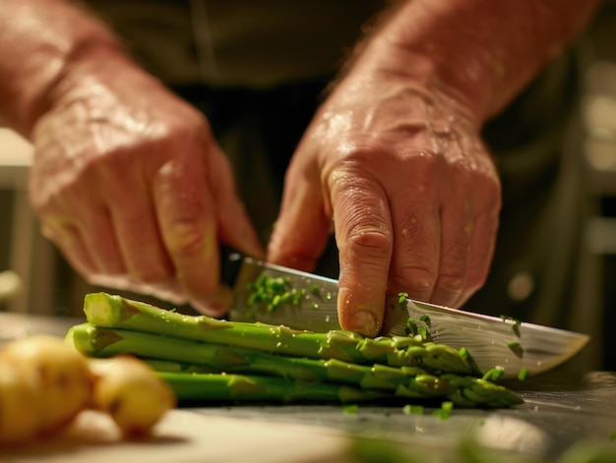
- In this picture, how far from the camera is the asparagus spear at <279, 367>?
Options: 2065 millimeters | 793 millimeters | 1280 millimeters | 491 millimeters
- 491 millimeters
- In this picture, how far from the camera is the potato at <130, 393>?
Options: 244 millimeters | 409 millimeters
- 409 millimeters
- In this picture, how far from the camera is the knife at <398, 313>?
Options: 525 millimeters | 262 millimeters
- 525 millimeters
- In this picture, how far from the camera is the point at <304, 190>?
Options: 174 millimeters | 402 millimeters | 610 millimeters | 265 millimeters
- 610 millimeters
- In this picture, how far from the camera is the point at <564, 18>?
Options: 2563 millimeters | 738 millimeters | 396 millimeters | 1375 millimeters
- 738 millimeters
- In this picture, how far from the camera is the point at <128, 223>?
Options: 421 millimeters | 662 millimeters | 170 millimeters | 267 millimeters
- 662 millimeters
